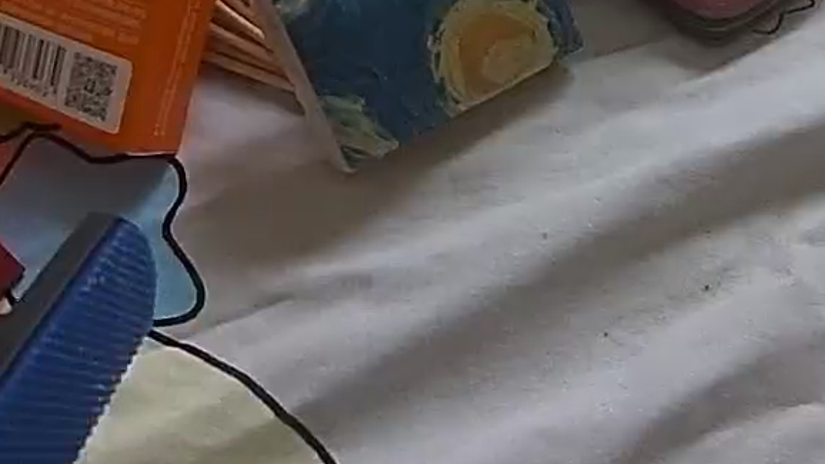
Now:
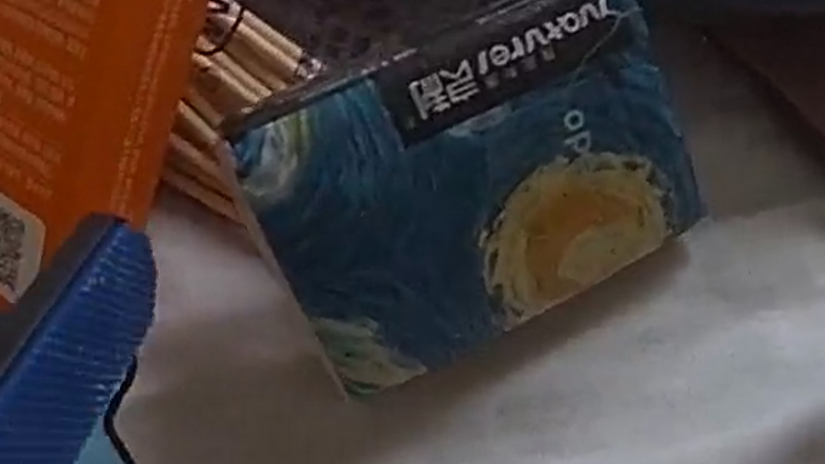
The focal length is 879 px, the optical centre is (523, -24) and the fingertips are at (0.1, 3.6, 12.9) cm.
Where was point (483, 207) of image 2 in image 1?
[429, 21]
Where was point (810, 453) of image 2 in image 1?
[669, 191]
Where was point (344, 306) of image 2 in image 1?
[342, 86]
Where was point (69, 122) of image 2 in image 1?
out of view
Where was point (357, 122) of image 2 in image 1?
out of view
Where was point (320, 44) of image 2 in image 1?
out of view
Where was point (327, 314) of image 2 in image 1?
[331, 93]
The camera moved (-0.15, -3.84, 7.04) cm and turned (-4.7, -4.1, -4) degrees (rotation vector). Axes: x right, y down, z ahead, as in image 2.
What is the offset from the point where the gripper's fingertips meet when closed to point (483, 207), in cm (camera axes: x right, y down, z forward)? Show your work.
Same point in image 1: (429, 21)
Lens distortion: small
Corrected for the turn = (429, 21) rotated by (4.7, 4.1, 4) degrees = (492, -56)
Disparity in y = -56 - 207 = -263 px
Pixels from centre = -56 - (-24) = -32 px
Depth = (focal length · move down - pixels from centre · move ahead) / disparity = (879 · (-3.84) - (-32) · 7.04) / (-263) = (-3375.36 - (-225.28)) / (-263) = -3150.08 / (-263) = 12.0 cm
Right of the camera = (x - centre x) · depth / focal length = (483 - 523) · 12.0 / 879 = -0.5 cm
Down from the camera = (y - centre y) · depth / focal length = (207 - (-24)) · 12.0 / 879 = 3.2 cm
Offset = (right, down, depth) - fingertips = (-0.5, 3.2, 12.0) - (0.1, 3.6, 12.9) = (-0.6, -0.4, -0.9) cm
Would closing now pinch that exact spot? yes
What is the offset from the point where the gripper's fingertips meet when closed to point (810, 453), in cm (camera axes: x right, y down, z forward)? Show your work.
Same point in image 1: (669, 191)
Lens distortion: too large to triangulate
Estimated depth ≈ 11.3 cm
Right of the camera ≈ 4.3 cm
Down from the camera ≈ 7.2 cm
Offset = (right, down, depth) - fingertips = (4.3, 7.2, 11.3) - (0.1, 3.6, 12.9) = (4.2, 3.6, -1.6) cm
Would closing now pinch that exact spot? no
